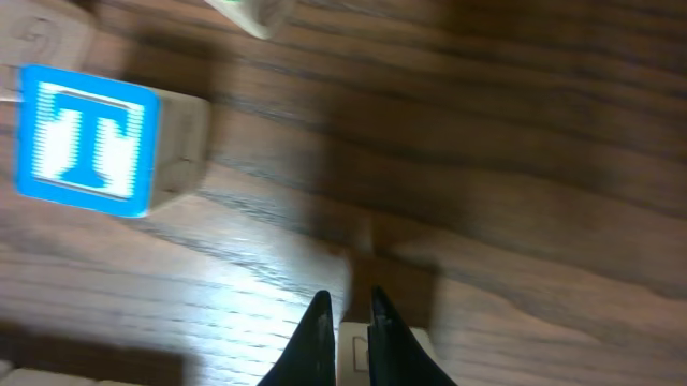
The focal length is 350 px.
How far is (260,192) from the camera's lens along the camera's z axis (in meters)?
0.110

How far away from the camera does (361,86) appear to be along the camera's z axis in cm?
10.4

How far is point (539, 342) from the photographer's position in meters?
0.118

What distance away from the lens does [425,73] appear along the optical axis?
0.103m

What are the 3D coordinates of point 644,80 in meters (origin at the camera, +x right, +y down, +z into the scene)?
(0.091, -0.033, 0.103)

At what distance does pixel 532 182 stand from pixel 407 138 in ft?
0.138

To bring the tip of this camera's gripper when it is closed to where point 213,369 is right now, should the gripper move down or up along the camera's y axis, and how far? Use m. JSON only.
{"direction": "down", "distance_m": 0.028}

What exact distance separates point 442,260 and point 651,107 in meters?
0.077

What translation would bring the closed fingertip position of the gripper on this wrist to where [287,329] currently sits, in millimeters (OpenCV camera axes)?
(-18, 12, 23)

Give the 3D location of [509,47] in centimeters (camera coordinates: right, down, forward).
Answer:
(5.0, -4.2, 10.2)

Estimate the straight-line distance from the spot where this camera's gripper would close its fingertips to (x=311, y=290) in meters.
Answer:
0.023

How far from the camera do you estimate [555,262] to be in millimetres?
113

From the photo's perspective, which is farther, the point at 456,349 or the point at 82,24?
the point at 456,349

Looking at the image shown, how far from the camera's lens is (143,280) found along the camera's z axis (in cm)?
11.6

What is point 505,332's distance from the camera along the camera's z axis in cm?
11.7

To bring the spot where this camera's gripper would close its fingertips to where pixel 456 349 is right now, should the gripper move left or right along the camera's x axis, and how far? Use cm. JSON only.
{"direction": "right", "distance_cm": 4.0}

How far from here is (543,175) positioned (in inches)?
4.25

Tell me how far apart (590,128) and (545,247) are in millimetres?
39

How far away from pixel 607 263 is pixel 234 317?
12.4cm

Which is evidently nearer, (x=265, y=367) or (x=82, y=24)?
(x=82, y=24)

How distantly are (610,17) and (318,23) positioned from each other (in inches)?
3.33

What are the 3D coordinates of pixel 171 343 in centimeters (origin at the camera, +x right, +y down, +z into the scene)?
(-5.8, 5.3, 12.0)

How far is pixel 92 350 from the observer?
0.395 ft
